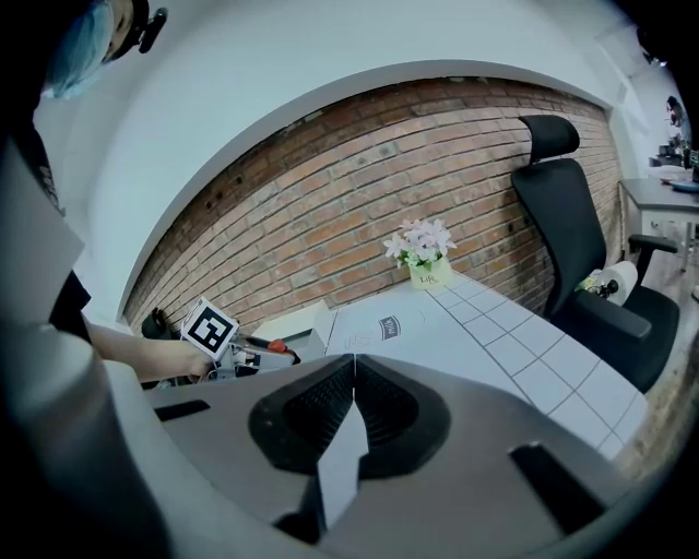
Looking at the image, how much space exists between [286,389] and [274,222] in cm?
61.6

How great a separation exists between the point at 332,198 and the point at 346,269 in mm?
252

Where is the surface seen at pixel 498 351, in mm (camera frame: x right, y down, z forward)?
(217, 112, 185)

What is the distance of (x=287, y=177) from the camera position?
51.7 centimetres

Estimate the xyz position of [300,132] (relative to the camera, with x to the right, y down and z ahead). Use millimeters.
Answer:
(-186, -516, 469)

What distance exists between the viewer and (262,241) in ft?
1.916

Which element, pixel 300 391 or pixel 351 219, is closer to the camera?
pixel 300 391

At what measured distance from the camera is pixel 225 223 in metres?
0.576

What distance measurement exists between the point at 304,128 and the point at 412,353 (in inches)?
29.62

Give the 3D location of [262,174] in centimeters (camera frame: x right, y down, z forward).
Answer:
(-33.8, -38.3, 51.8)

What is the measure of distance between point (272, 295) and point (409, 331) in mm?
546

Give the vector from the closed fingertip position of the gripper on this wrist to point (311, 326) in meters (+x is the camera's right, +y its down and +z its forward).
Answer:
(-0.093, 0.072, 0.281)

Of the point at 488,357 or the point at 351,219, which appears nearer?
the point at 488,357

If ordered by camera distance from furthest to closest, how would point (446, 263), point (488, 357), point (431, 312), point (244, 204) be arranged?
point (244, 204)
point (446, 263)
point (431, 312)
point (488, 357)

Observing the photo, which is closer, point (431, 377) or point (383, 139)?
point (431, 377)

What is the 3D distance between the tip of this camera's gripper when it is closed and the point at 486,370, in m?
0.216

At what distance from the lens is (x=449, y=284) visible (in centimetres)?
42.6

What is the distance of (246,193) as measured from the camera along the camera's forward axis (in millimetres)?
540

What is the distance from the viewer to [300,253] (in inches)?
23.09

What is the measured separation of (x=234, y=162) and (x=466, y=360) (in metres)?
0.926

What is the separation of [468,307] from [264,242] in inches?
26.53

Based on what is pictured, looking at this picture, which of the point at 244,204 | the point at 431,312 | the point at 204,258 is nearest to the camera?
the point at 431,312

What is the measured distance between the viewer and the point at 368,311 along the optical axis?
0.498 m

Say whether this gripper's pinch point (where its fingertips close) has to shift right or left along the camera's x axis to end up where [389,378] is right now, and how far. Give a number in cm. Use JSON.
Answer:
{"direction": "right", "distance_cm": 2.6}

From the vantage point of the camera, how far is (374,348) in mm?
330

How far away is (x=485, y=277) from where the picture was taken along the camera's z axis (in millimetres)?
554

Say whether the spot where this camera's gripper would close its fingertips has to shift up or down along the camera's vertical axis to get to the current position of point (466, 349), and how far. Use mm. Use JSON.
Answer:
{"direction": "down", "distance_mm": 65}
